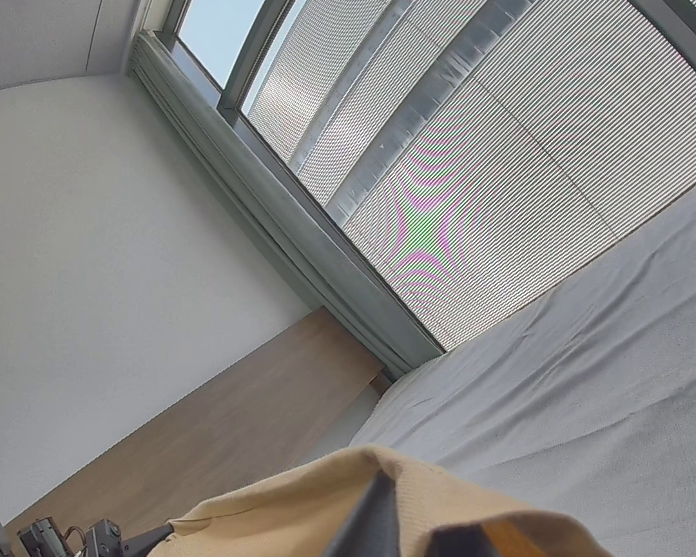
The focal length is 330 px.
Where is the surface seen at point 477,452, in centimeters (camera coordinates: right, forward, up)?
(20.0, 46.5, -28.1)

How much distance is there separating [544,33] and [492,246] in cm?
74.0

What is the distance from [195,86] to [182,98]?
95 millimetres

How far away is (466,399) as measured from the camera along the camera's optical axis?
69.1cm

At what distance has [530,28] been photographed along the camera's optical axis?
0.80 metres

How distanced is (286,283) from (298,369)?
0.47 meters

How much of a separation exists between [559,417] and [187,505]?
3.201 ft

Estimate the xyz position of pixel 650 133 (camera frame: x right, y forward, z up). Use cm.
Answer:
(87.4, 68.7, 45.1)

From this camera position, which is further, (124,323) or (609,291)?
(124,323)

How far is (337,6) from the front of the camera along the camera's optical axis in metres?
1.15

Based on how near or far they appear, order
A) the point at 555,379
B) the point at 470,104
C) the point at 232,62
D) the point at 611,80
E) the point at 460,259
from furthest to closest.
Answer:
the point at 232,62
the point at 460,259
the point at 470,104
the point at 611,80
the point at 555,379

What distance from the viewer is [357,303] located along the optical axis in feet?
4.46

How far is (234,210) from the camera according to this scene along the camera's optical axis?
1.62 m

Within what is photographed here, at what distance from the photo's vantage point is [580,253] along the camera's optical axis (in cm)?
92.4

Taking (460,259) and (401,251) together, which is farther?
(401,251)

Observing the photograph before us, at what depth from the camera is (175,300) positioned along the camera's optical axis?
1248mm

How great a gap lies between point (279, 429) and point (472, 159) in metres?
1.14

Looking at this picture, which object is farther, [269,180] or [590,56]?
[269,180]

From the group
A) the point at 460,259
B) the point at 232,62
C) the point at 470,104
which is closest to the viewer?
the point at 470,104

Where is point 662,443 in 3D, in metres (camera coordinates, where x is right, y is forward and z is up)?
(0.289, 0.203, -0.157)

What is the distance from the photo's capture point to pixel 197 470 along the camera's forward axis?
87.9 centimetres

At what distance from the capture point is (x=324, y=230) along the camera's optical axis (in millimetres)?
1468

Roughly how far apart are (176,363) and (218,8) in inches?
72.26
